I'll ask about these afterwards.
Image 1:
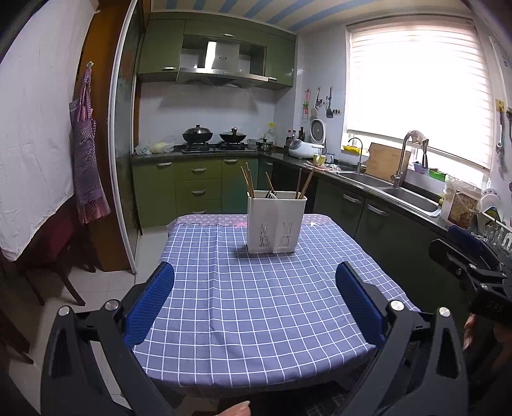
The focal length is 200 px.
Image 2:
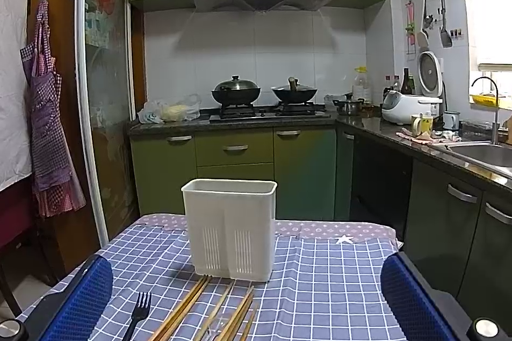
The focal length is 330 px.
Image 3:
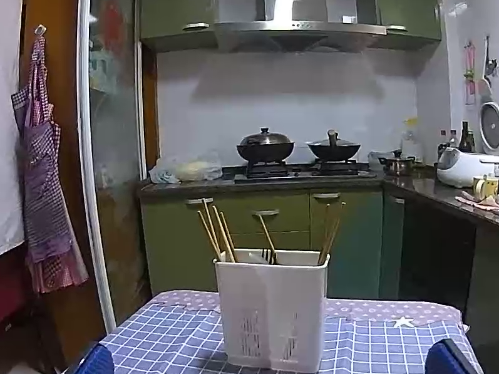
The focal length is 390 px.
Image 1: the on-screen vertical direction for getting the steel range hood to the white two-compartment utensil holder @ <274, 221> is down
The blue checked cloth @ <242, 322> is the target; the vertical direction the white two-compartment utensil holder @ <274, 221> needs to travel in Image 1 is down.
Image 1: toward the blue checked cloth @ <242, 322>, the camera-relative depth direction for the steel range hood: closer
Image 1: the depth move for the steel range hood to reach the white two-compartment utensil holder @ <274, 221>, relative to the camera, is closer
